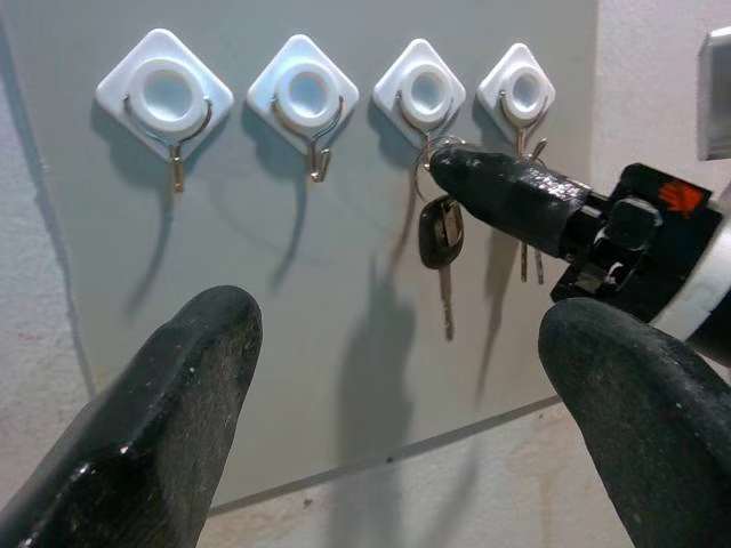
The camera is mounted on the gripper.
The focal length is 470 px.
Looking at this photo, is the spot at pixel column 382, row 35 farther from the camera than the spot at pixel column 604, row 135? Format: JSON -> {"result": false}
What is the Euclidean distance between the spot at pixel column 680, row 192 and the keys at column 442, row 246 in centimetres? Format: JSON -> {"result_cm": 10.0}
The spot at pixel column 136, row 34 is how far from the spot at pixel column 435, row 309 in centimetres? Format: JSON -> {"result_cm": 19.1}
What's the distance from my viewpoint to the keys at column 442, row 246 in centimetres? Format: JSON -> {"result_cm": 22.6}
